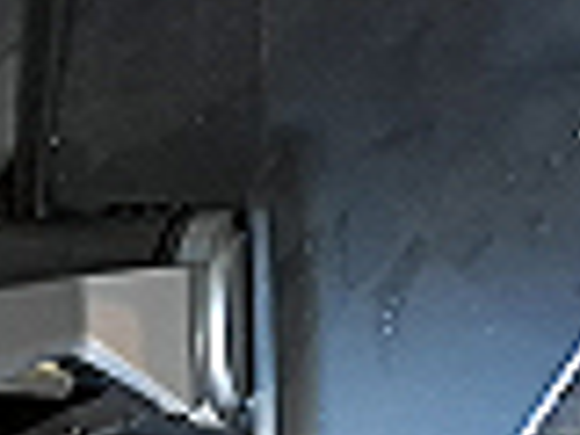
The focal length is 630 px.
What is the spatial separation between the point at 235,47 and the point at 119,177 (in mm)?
129

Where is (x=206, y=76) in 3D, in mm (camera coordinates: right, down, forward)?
(-62, -104, 476)

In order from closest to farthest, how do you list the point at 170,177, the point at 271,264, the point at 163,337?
the point at 163,337, the point at 271,264, the point at 170,177

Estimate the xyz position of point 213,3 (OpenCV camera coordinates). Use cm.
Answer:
(-5.8, -16.1, 48.8)

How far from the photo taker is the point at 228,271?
0.35 meters

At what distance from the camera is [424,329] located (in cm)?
39.2

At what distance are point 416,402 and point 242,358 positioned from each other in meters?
0.11

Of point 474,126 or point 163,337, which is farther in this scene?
point 474,126

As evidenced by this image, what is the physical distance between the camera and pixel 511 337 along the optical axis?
0.38 meters

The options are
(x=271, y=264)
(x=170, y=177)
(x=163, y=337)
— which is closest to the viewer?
(x=163, y=337)

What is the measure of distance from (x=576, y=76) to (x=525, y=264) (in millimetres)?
114

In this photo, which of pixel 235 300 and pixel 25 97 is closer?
pixel 235 300

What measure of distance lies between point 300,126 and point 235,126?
0.199 feet

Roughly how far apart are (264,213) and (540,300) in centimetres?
16.9

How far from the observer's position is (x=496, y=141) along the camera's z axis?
1.305 feet

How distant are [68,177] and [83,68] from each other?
0.09 m

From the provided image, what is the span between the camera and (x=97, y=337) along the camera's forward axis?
25.5 cm

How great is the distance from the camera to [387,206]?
1.330 feet

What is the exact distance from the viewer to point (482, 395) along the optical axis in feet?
1.25

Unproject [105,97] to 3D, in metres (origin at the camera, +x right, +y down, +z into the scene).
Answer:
(-0.144, -0.093, 0.490)

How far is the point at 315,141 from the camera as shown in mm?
420

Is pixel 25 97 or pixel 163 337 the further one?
pixel 25 97

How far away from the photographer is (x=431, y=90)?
0.41m
